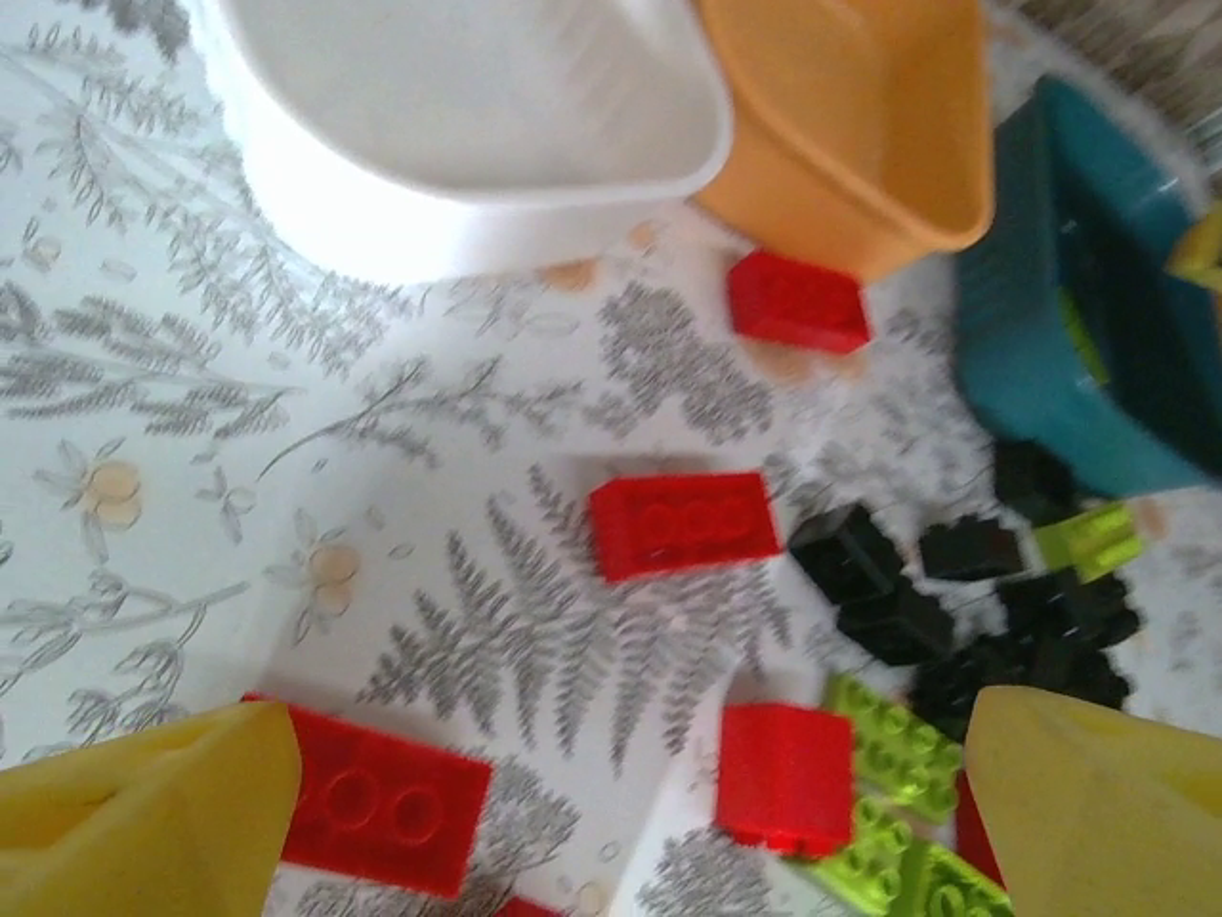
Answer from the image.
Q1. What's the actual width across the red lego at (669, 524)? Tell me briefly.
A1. The red lego at (669, 524) measures 31 mm across.

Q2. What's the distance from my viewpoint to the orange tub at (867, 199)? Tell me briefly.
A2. Measured from the camera, the orange tub at (867, 199) is 291 mm away.

